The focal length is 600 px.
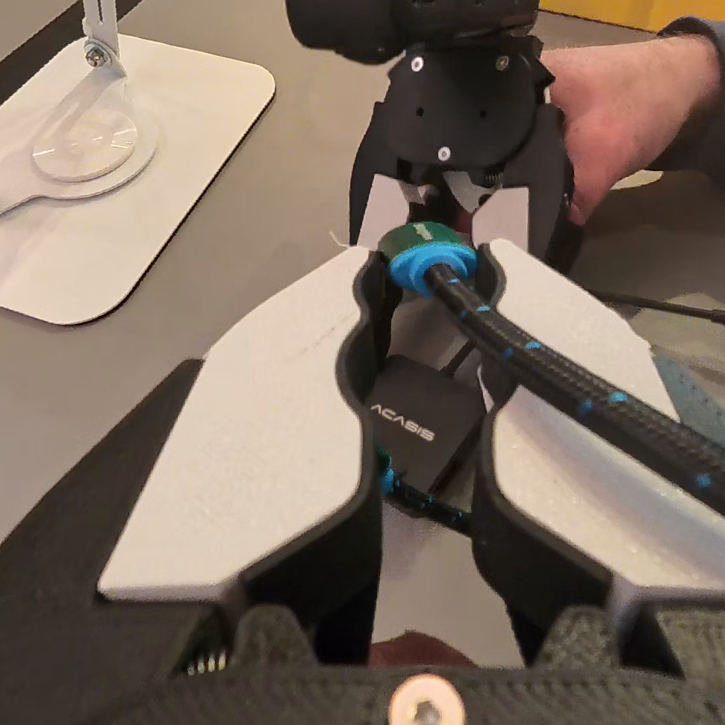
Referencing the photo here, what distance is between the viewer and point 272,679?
0.056 m

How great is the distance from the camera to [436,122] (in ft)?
0.796

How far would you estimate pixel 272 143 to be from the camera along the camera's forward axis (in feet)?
1.275

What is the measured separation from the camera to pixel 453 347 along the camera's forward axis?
0.308 m

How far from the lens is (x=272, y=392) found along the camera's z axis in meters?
0.090

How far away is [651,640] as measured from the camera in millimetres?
60
